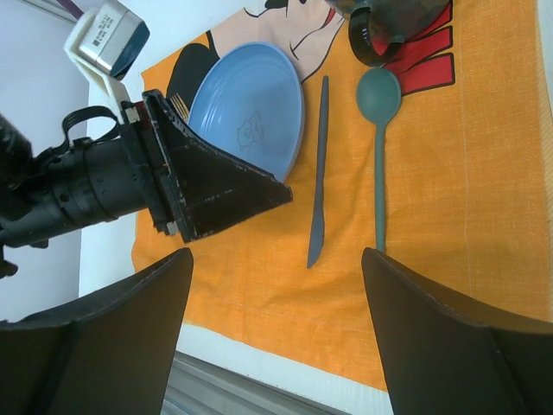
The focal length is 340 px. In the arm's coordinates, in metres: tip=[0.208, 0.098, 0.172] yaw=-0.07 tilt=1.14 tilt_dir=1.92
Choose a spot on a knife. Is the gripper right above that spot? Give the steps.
Knife: pixel (317, 224)
Spot straight below the gripper: (408, 248)
Offset right in the picture: about -0.088 m
Offset up in the picture: about 0.023 m
Picture right, in the arm's axes = (cos(yaw), sin(yaw)) = (cos(-0.07), sin(-0.07)) = (0.998, -0.070)
Picture up, in the arm's axes = (-sin(yaw), cos(yaw)) = (0.070, 0.998)
Move = offset right * picture right + offset up * picture up = -0.088 * (0.998, -0.070) + 0.023 * (0.070, 0.998) = (-0.086, 0.029) m
Target = tip + move = (0.208, 0.098) + (-0.086, 0.029) = (0.122, 0.127) m
Distance to move = sqrt((-0.086)^2 + 0.029^2) = 0.091 m
Lined up (within 0.02 m)? 0.091 >= 0.02, so no
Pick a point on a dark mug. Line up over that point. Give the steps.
Dark mug: pixel (386, 22)
Spot straight below the gripper: (408, 248)
Offset right in the picture: about 0.005 m (as if seen from straight overhead; perspective puts the point's pixel left of the landing spot)
Offset up in the picture: about 0.171 m
Picture right, in the arm's axes = (cos(yaw), sin(yaw)) = (cos(-0.07), sin(-0.07)) = (0.998, -0.070)
Picture up, in the arm's axes = (-sin(yaw), cos(yaw)) = (0.070, 0.998)
Move = offset right * picture right + offset up * picture up = 0.005 * (0.998, -0.070) + 0.171 * (0.070, 0.998) = (0.017, 0.170) m
Target = tip + move = (0.208, 0.098) + (0.017, 0.170) = (0.225, 0.268) m
Distance to move = sqrt(0.017^2 + 0.170^2) = 0.171 m
Lined up before moving (within 0.02 m)? 0.171 >= 0.02, so no
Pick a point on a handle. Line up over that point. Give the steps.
Handle: pixel (364, 49)
Spot straight below the gripper: (408, 248)
Offset right in the picture: about -0.001 m
Offset up in the picture: about 0.138 m
Picture right, in the arm's axes = (cos(yaw), sin(yaw)) = (cos(-0.07), sin(-0.07)) = (0.998, -0.070)
Picture up, in the arm's axes = (-sin(yaw), cos(yaw)) = (0.070, 0.998)
Move = offset right * picture right + offset up * picture up = -0.001 * (0.998, -0.070) + 0.138 * (0.070, 0.998) = (0.009, 0.138) m
Target = tip + move = (0.208, 0.098) + (0.009, 0.138) = (0.217, 0.236) m
Distance to move = sqrt(0.009^2 + 0.138^2) = 0.138 m
Lined up before moving (within 0.02 m)? 0.138 >= 0.02, so no
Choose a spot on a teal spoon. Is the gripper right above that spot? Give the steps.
Teal spoon: pixel (378, 91)
Spot straight below the gripper: (408, 248)
Offset right in the picture: about -0.013 m
Offset up in the picture: about 0.128 m
Picture right, in the arm's axes = (cos(yaw), sin(yaw)) = (cos(-0.07), sin(-0.07)) = (0.998, -0.070)
Picture up, in the arm's axes = (-sin(yaw), cos(yaw)) = (0.070, 0.998)
Move = offset right * picture right + offset up * picture up = -0.013 * (0.998, -0.070) + 0.128 * (0.070, 0.998) = (-0.004, 0.129) m
Target = tip + move = (0.208, 0.098) + (-0.004, 0.129) = (0.204, 0.227) m
Distance to move = sqrt((-0.004)^2 + 0.129^2) = 0.129 m
Lined up (within 0.02 m)? 0.129 >= 0.02, so no
